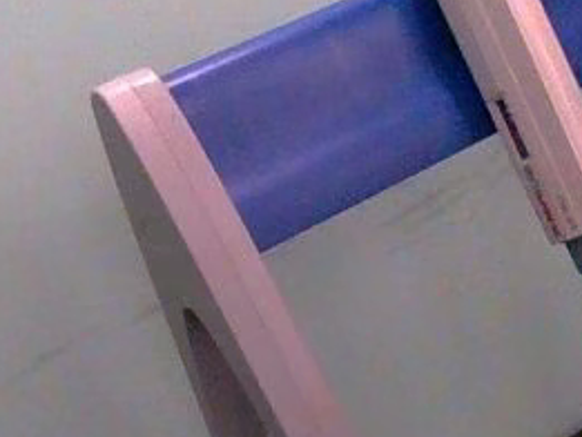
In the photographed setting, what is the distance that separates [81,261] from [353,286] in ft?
0.466

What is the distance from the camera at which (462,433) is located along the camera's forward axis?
496 mm

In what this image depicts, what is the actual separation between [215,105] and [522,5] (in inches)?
4.08

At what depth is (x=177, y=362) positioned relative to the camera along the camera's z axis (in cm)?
43.5

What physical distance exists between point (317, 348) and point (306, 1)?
0.584ft

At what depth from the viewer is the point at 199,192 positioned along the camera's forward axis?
0.274m

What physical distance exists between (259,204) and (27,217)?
0.516ft

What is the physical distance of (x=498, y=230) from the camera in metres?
0.496

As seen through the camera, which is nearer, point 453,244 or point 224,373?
point 224,373

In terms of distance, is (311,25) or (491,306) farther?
(491,306)

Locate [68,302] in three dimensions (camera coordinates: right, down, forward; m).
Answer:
(-0.106, 0.040, 0.411)

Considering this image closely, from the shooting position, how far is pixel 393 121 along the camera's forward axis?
30.6 cm

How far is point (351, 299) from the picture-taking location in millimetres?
463

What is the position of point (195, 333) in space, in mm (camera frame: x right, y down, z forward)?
(-37, 44, 330)

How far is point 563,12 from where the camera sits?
1.080 feet

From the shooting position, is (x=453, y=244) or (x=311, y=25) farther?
(x=453, y=244)

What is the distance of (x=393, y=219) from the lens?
47.1 centimetres

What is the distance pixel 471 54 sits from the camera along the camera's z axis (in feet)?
0.995

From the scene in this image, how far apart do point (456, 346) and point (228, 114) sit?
9.98 inches

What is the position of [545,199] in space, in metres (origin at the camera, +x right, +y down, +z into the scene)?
(0.084, -0.006, 0.299)

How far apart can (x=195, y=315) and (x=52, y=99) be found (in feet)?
0.470
